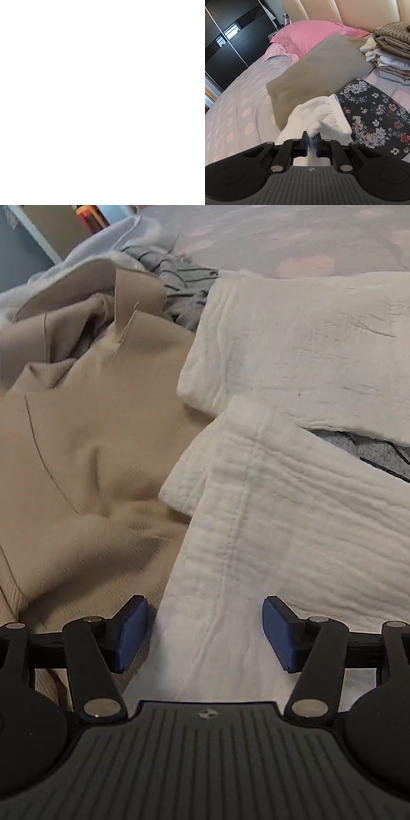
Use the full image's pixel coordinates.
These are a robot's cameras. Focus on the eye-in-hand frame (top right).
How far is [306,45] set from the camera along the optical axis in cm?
60.2

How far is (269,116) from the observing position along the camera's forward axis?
489mm

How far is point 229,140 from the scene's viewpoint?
0.524 meters

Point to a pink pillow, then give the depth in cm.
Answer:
(307, 36), 61.2 cm

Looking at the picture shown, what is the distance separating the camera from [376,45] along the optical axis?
0.965 feet

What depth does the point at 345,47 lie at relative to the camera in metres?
0.444

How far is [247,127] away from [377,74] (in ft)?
2.023

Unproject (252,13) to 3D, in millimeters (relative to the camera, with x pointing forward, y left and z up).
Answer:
(1643, 1095, 1759)

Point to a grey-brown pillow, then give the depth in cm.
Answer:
(317,69), 43.7 cm

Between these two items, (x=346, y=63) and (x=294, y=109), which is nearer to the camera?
(x=294, y=109)

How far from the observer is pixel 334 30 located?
0.591m

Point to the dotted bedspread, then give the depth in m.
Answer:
[232,113], 0.710 m

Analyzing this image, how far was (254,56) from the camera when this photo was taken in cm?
212.5

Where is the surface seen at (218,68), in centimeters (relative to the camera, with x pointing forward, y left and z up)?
(184.4, 184.3, 71.2)

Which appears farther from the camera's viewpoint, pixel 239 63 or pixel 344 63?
pixel 239 63

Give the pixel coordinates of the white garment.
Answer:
[319, 113]

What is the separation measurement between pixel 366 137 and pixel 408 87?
0.242 metres

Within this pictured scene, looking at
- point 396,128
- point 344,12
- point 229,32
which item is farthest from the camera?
point 229,32

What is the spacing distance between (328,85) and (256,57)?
2.276 meters

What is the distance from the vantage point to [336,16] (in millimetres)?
742

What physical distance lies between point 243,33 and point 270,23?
0.579m
